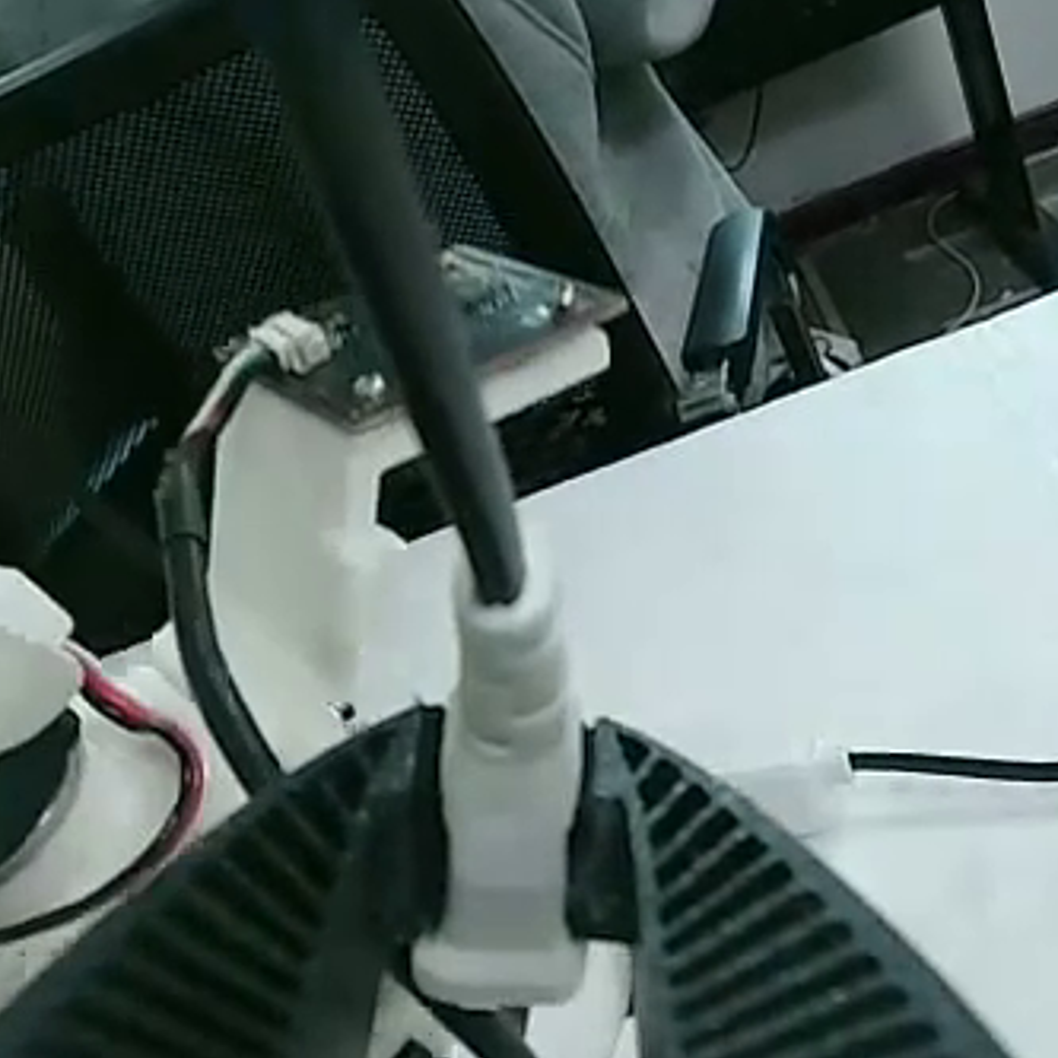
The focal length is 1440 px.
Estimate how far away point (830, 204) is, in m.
1.657
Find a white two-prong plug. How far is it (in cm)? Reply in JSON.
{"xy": [513, 662], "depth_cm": 11.5}
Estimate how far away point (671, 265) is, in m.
0.785
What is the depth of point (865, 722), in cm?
35.7
